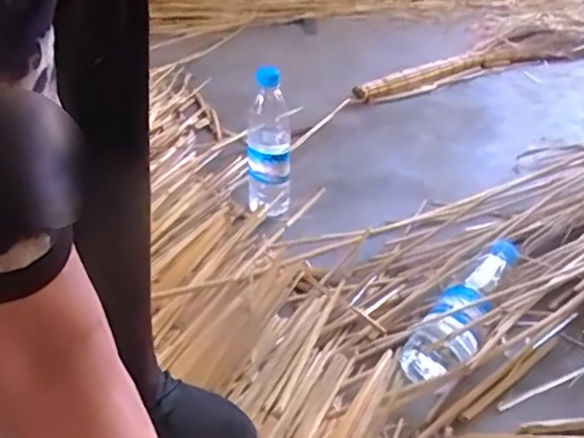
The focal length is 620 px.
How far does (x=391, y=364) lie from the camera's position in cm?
62.8

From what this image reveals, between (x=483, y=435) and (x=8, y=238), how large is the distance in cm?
51.5

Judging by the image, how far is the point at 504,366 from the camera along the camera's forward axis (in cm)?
68.4

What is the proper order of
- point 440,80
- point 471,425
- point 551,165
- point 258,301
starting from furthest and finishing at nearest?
point 440,80 > point 551,165 > point 258,301 > point 471,425

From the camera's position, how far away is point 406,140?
1.209 m

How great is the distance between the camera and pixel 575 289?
2.570 ft

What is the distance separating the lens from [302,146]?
1.170 metres

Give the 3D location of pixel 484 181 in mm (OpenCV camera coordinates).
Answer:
(335, -66, 1086)

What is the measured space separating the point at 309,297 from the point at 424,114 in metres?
0.695

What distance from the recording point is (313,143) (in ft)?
3.818

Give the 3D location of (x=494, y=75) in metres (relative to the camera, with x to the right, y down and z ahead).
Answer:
(0.505, -0.359, 1.555)

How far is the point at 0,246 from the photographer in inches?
9.19

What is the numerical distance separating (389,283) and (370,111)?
570mm

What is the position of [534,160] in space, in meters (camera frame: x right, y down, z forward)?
(0.430, -0.105, 1.108)

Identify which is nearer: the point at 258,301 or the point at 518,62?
the point at 258,301

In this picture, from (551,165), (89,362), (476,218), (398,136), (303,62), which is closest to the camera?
(89,362)

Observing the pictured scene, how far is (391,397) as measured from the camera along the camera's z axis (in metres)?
0.567

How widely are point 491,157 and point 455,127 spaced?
0.515 feet

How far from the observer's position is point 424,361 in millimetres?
654

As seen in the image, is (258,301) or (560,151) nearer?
(258,301)

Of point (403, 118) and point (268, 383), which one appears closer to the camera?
point (268, 383)

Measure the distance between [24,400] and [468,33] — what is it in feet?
5.846

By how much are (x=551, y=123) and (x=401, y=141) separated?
331mm
